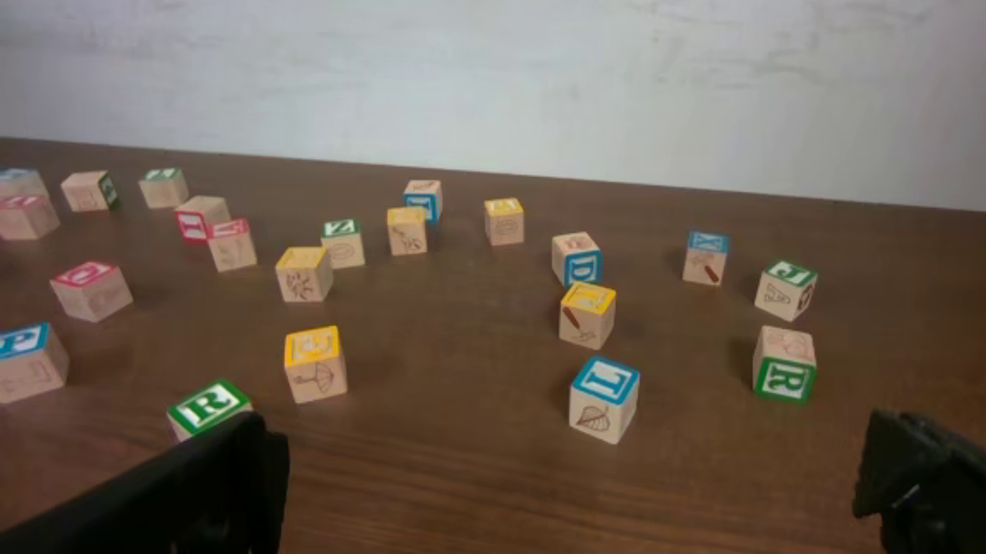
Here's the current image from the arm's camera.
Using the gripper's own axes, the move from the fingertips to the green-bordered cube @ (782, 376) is 14.3cm to the right, 14.1cm down and 20.1cm forward.
